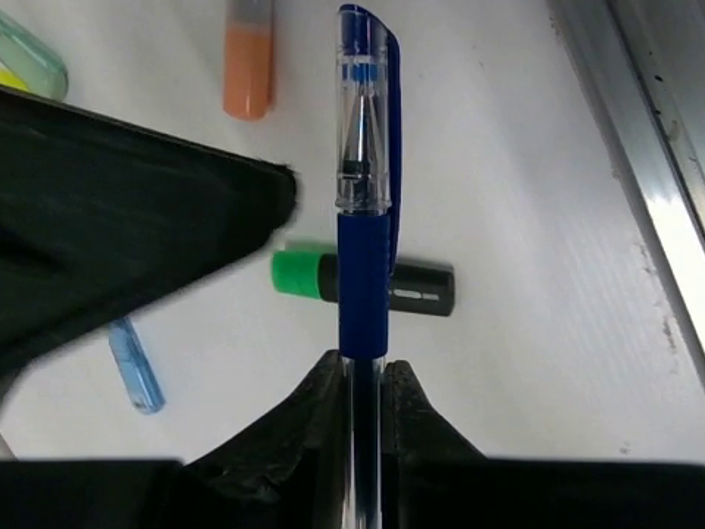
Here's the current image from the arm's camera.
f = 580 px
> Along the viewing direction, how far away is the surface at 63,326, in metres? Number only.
0.088
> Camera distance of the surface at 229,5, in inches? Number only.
11.1
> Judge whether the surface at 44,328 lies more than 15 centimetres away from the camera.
no
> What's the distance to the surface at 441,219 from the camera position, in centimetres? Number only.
27.8
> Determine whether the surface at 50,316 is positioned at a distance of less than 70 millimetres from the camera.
no
